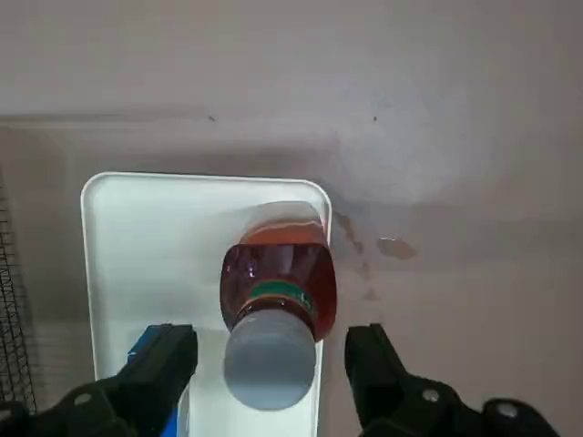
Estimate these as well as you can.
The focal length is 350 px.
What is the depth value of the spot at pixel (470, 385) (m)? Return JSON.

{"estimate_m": 0.428}

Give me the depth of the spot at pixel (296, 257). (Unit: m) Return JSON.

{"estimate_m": 0.207}

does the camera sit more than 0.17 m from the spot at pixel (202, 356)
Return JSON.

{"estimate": true}

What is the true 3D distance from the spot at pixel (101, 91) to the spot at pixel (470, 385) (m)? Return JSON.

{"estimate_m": 0.539}

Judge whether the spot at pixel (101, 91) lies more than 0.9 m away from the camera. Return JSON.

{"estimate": false}

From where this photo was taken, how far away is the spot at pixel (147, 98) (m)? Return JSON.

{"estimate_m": 0.364}

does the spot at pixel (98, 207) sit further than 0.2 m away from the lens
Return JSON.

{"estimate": true}

